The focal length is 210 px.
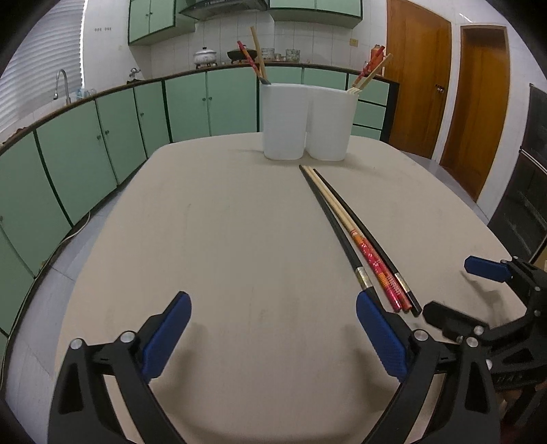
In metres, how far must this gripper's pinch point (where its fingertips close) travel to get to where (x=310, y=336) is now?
0.043

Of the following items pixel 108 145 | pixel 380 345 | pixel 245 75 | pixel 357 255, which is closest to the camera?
pixel 380 345

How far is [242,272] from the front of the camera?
0.164m

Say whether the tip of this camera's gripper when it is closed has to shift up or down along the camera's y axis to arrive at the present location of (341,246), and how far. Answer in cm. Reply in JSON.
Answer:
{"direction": "up", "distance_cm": 2.2}

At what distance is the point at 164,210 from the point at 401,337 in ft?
0.821

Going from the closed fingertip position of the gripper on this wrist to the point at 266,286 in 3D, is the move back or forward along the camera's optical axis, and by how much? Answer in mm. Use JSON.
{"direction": "forward", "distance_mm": 25}

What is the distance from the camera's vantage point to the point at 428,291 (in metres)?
0.146

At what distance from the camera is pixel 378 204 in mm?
243

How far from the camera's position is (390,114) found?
1.398m

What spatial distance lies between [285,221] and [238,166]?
0.146m

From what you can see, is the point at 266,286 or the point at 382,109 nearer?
the point at 266,286

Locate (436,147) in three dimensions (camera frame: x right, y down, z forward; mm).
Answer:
(2053, -1067, 1884)

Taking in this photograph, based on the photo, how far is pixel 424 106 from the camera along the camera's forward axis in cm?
161.0

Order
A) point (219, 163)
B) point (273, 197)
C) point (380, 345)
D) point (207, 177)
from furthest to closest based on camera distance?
point (219, 163) > point (207, 177) > point (273, 197) > point (380, 345)

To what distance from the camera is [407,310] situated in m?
0.132

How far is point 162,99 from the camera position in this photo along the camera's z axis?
59.61 inches

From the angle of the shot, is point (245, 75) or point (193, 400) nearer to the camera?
point (193, 400)

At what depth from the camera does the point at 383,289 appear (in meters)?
0.151

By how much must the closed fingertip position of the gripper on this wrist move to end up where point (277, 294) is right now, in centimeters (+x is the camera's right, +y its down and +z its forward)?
(0.3, 1.1, 2.0)

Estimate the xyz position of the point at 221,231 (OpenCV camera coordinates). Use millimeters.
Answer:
(-50, -1, 201)

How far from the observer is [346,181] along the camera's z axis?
11.02 inches

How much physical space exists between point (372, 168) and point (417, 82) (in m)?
2.379

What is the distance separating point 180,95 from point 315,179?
1961 millimetres

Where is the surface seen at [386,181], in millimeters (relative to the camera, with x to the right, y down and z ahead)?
(179, -80, 292)

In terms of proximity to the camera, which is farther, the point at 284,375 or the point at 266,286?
the point at 266,286

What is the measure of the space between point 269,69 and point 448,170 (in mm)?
2282

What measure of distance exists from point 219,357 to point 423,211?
0.965 ft
